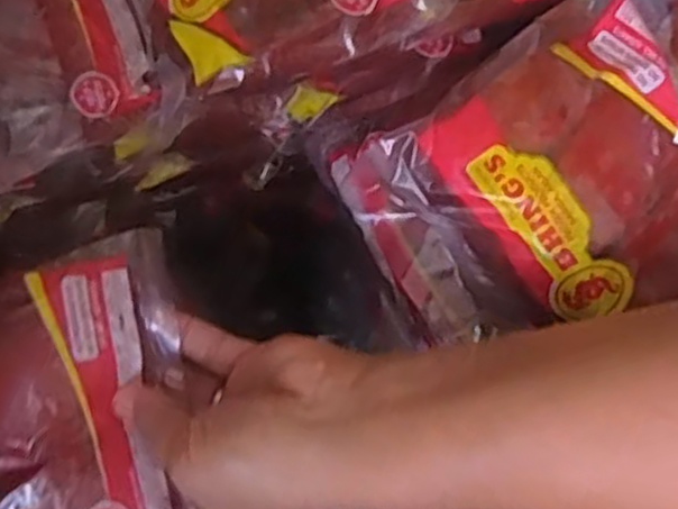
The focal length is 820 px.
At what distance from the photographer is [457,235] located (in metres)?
0.334

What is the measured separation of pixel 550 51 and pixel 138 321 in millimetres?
200

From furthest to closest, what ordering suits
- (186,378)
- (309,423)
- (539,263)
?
1. (186,378)
2. (539,263)
3. (309,423)

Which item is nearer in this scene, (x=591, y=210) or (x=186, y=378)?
(x=591, y=210)

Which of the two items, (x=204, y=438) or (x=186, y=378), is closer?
(x=204, y=438)

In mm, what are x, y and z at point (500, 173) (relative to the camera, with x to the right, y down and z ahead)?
(61, -31, 316)

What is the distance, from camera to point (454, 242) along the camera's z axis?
0.337 metres

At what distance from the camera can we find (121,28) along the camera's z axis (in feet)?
1.180

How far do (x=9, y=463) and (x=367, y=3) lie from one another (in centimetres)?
24.3

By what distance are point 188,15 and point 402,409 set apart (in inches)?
7.46

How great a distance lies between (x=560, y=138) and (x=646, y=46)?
0.164 feet

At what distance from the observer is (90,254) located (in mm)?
340

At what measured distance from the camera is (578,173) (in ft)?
1.024

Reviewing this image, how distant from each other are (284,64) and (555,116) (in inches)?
4.50

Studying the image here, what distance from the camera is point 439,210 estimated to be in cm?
33.1

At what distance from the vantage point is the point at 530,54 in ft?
1.082

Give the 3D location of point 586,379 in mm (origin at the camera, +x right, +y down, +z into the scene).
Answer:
(72, 36, 247)

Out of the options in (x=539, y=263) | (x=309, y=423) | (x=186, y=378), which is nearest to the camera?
(x=309, y=423)

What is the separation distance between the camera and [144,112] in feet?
1.164

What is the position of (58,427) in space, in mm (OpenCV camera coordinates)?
(-115, 71, 332)

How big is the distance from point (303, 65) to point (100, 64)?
0.088 m

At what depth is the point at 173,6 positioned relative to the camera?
1.141 feet

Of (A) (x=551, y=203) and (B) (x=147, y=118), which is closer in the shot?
(A) (x=551, y=203)
